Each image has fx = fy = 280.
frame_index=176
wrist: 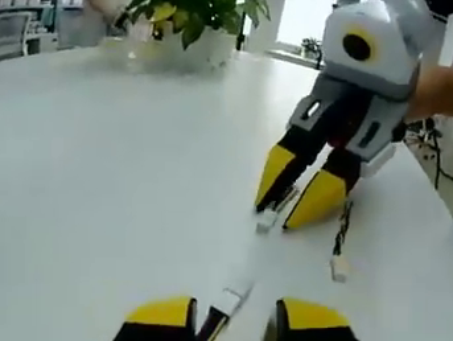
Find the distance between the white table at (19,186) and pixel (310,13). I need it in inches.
212.9 inches.
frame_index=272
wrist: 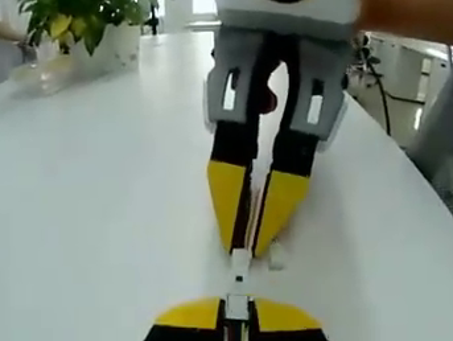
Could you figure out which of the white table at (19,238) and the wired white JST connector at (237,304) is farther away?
The white table.
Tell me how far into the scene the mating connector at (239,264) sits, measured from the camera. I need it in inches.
5.5 inches.
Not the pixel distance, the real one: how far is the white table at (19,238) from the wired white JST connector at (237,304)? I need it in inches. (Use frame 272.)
6.7 inches.
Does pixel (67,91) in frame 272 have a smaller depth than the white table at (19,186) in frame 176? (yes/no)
No.
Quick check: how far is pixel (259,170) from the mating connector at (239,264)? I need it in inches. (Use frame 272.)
4.5 inches.
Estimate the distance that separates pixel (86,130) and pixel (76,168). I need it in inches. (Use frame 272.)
3.9 inches.
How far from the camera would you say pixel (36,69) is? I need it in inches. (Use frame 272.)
21.1 inches.
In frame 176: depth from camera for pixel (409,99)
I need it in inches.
6.9 inches.
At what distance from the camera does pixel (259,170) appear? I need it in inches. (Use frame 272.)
9.5 inches.
